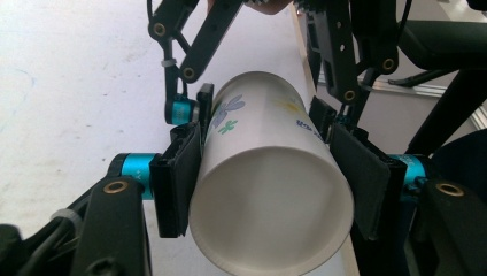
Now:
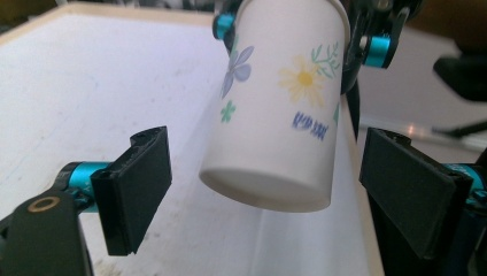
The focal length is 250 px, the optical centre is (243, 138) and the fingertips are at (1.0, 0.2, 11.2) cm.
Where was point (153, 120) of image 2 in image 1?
[110, 119]
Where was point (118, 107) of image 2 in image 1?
[65, 107]
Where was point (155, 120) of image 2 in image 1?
[112, 119]
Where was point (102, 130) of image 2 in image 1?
[52, 138]
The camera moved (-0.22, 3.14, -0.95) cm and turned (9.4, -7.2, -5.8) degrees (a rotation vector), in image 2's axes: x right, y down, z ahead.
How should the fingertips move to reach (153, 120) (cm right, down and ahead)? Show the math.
Match in image 1: (110, 119)
Lens distortion: small
With the camera's turn undone = (110, 119) rotated by (-9.4, 7.2, 5.8) degrees = (149, 149)
Parallax in y = 149 - 120 = 29 px
Pixels from centre = 149 - 138 = 11 px
Depth = (focal length * move down - pixels from centre * move ahead) / parallax = (250 * 3.14 - 11 * (-0.95)) / 29 = (785 - (-10.45)) / 29 = 795.45 / 29 = 27.4 cm
Right of the camera = (x - centre x) * depth / focal length = (153 - 243) * 27.4 / 250 = -9.9 cm
Down from the camera = (y - centre y) * depth / focal length = (120 - 138) * 27.4 / 250 = -2.0 cm
Offset = (right, down, depth) - fingertips = (-9.9, -2.0, 27.4) - (1.0, 0.2, 11.2) = (-10.9, -2.2, 16.2) cm
Between the fingers? no
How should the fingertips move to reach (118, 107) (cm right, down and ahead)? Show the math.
Match in image 1: (65, 107)
Lens distortion: small
With the camera's turn undone = (65, 107) rotated by (-9.4, 7.2, 5.8) degrees = (112, 134)
Parallax in y = 134 - 107 = 27 px
Pixels from centre = 134 - 138 = -4 px
Depth = (focal length * move down - pixels from centre * move ahead) / parallax = (250 * 3.14 - (-4) * (-0.95)) / 27 = (785 - 3.8) / 27 = 781.2 / 27 = 28.9 cm
Right of the camera = (x - centre x) * depth / focal length = (118 - 243) * 28.9 / 250 = -14.4 cm
Down from the camera = (y - centre y) * depth / focal length = (107 - 138) * 28.9 / 250 = -3.6 cm
Offset = (right, down, depth) - fingertips = (-14.4, -3.6, 28.9) - (1.0, 0.2, 11.2) = (-15.4, -3.8, 17.7) cm
Between the fingers? no
